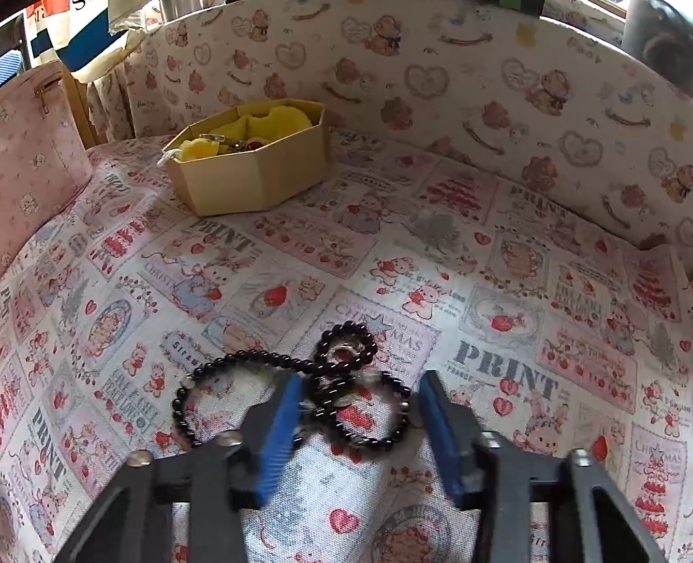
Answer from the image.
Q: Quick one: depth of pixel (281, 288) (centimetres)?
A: about 15.8 cm
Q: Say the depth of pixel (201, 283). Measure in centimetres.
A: about 15.8 cm
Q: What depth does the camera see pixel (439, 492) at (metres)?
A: about 0.096 m
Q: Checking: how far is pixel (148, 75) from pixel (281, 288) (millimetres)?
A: about 455 mm
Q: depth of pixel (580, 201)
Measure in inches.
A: about 8.2 in
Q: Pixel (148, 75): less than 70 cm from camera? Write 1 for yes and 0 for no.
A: 1
